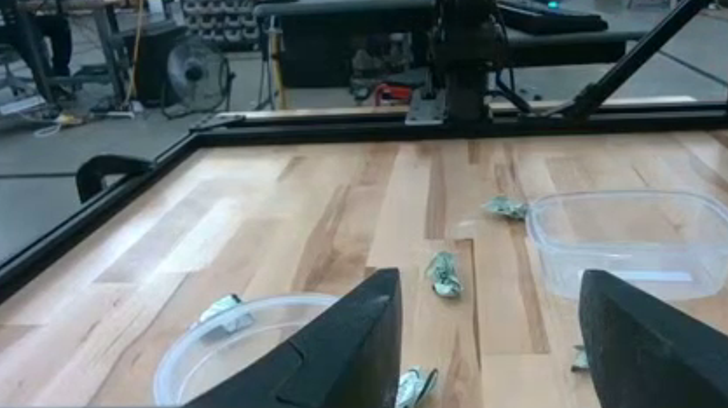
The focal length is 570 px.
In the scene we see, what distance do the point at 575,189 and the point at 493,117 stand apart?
0.641ft

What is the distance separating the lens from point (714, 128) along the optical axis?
65.2 cm

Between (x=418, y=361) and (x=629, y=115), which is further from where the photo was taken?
(x=629, y=115)

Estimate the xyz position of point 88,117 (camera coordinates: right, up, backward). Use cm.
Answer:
(-158.2, 50.4, -351.0)

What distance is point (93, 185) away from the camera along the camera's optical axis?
2.172 ft

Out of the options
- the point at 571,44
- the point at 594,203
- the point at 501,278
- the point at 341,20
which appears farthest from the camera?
the point at 341,20

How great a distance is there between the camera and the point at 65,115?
3.503 m

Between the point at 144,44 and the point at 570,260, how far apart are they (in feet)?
11.424

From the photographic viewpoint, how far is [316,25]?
3.665 feet

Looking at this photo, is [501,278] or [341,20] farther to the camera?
[341,20]

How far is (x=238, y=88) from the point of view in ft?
11.484

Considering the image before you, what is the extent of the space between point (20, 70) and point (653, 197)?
4062 mm

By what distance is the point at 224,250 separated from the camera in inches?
19.40

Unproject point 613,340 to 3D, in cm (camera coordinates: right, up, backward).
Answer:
(4.0, -2.2, -8.5)

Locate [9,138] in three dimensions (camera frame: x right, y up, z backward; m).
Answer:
(-1.894, 0.356, -3.320)

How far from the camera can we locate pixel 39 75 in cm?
354.1

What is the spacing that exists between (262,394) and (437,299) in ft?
1.121

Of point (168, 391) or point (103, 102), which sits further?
point (103, 102)

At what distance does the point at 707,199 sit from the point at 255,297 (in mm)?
383

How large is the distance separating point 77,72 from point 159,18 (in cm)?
58.1

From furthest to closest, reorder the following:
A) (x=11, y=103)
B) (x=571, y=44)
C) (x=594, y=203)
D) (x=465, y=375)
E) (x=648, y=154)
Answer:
(x=11, y=103) > (x=571, y=44) > (x=648, y=154) > (x=594, y=203) > (x=465, y=375)

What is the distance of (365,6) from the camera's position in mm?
1083

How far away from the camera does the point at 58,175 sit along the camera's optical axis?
2.777 m
